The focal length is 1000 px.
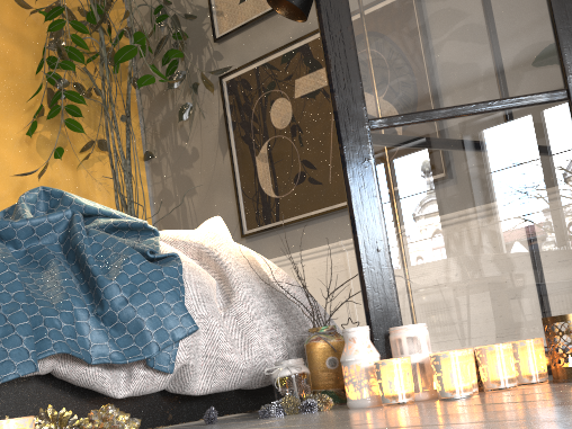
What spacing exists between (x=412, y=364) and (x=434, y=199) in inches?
16.7

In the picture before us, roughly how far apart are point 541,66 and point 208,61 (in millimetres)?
2760

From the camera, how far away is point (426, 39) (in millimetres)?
2472

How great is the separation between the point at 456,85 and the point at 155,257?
860 mm

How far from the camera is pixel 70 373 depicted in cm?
225

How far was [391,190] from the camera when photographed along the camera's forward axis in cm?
243

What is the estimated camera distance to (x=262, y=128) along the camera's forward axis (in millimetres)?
4669

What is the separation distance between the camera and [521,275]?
238 centimetres

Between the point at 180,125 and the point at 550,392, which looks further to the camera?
the point at 180,125

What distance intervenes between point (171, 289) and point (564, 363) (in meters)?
0.92

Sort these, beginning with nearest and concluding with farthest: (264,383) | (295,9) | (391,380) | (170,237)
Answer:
(391,380) < (264,383) < (170,237) < (295,9)

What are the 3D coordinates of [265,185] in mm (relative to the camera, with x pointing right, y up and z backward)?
(-99, 137, -4657)

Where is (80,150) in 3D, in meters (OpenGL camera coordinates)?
(-1.06, 0.33, -5.09)

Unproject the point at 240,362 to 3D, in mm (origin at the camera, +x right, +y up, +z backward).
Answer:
(-114, -366, -2483)

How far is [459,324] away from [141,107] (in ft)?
11.1

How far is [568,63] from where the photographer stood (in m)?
2.44

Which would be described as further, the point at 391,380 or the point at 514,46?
the point at 514,46

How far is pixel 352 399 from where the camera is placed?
2241mm

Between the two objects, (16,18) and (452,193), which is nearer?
(452,193)

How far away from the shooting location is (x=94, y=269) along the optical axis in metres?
2.37

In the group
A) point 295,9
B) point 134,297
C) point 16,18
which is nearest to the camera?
point 134,297

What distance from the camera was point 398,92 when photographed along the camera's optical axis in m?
2.46

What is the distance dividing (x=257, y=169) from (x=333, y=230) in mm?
547
